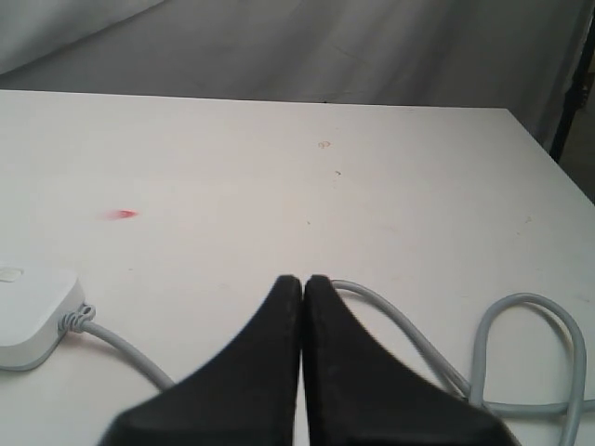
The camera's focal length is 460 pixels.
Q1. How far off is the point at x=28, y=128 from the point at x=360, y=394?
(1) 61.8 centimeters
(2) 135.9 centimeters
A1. 1

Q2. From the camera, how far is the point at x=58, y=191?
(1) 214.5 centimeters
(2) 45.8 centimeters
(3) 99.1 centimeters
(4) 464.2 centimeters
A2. 2

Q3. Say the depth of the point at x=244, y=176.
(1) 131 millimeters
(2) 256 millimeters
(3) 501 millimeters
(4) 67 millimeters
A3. 3

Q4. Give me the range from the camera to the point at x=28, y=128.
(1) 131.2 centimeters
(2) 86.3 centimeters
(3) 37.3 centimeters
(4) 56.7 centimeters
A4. 4

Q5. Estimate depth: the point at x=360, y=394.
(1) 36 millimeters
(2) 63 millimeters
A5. 2

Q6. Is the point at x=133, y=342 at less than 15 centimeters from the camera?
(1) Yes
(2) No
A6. 2

